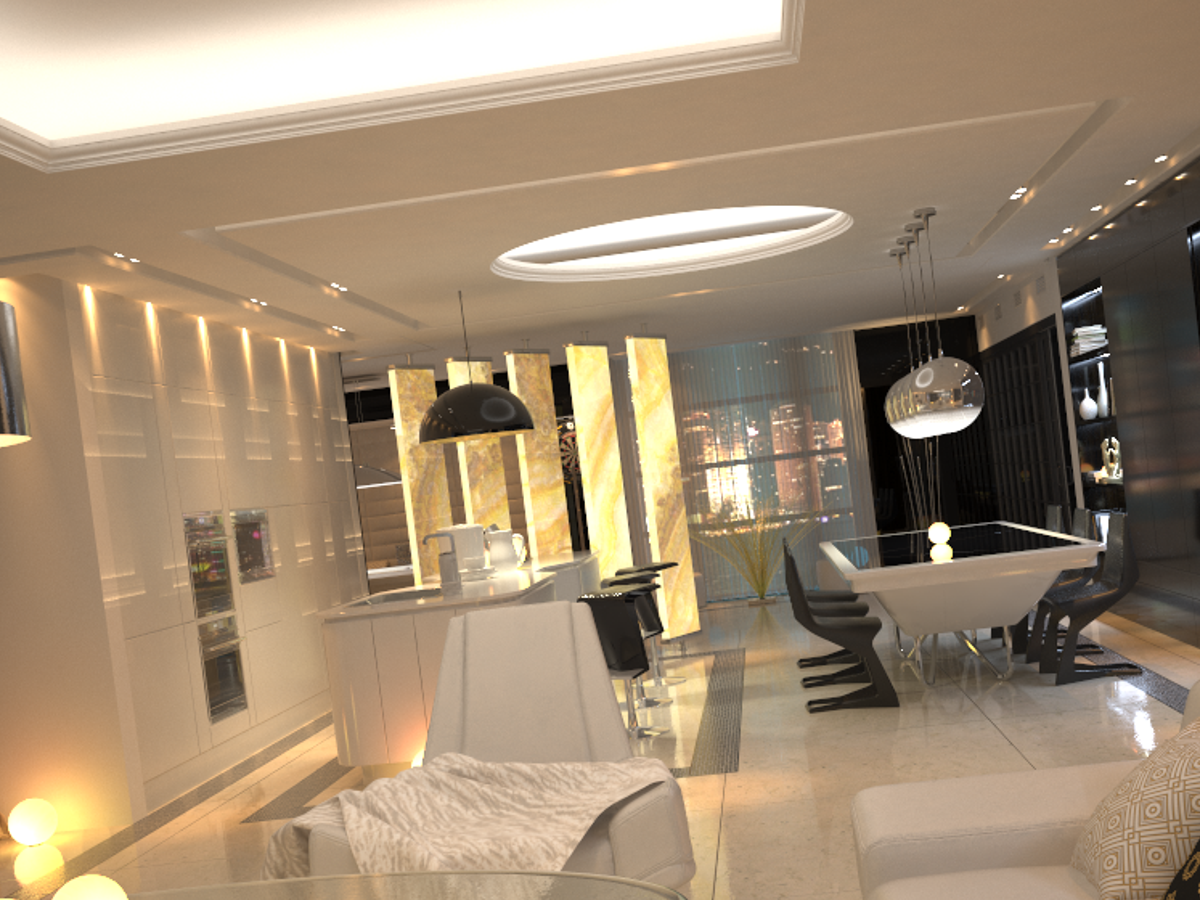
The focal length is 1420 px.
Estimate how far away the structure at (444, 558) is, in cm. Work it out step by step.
Edges: (436, 530), (449, 588)
Physical span ≈ 31.0 cm
Span in pixels = √((449 - 436)² + (588 - 530)²) = 59 px
Distance = focal length · physical span / span in pixels = 1420 · 31.0 / 59 = 746.1 cm
